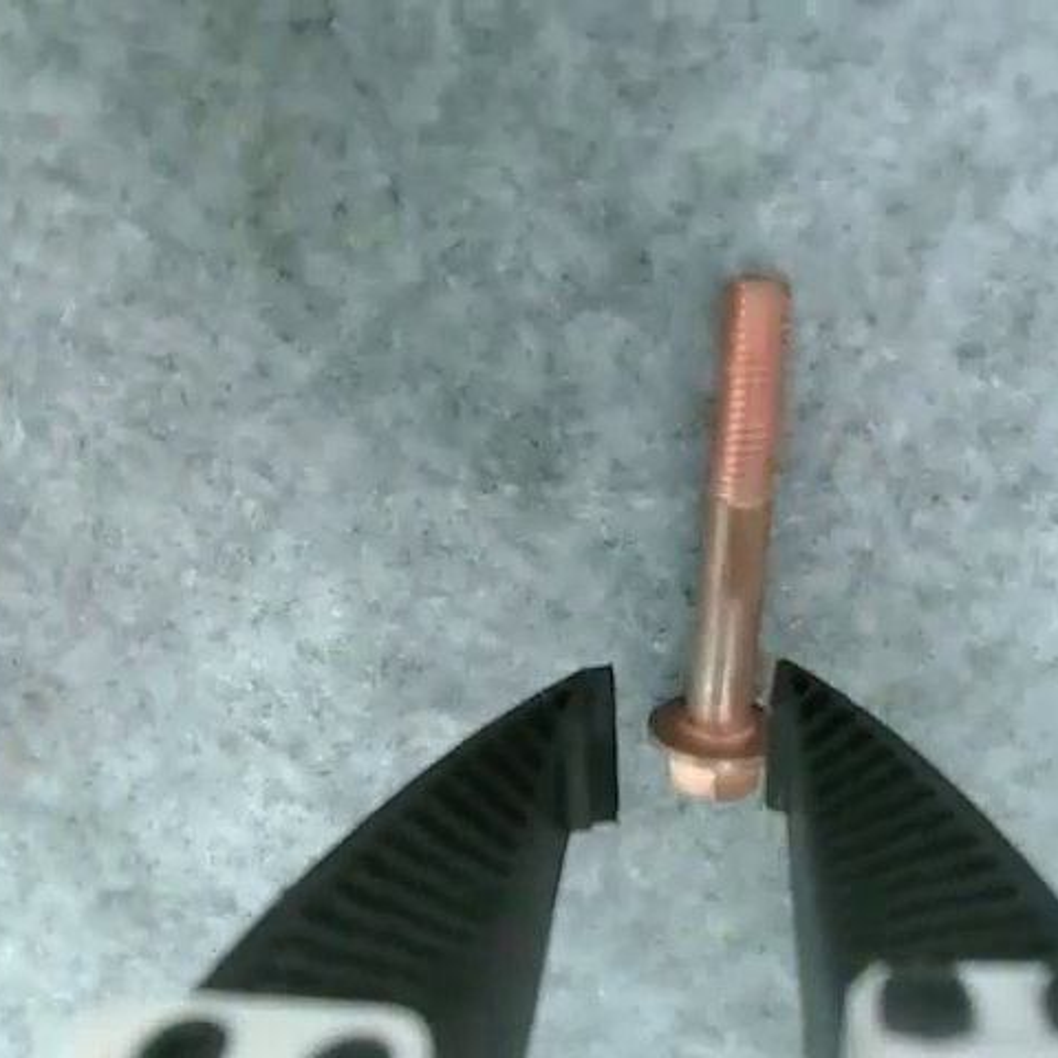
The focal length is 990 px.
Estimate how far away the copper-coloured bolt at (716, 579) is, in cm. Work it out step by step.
Physical size ≈ 7.5 cm
Endpoints: (704, 794), (734, 279)
Apparent size = √((734 - 704)² + (794 - 279)²) = 516 px
Distance = focal length · physical size / apparent size = 990 · 7.5 / 516 = 14.4 cm
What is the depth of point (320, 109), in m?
0.129
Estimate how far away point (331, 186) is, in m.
0.132
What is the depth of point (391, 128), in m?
0.129
